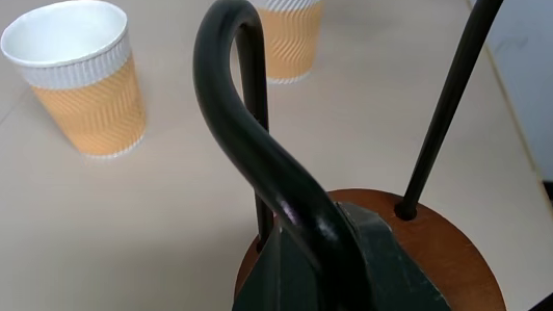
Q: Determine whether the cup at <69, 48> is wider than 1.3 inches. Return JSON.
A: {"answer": true}
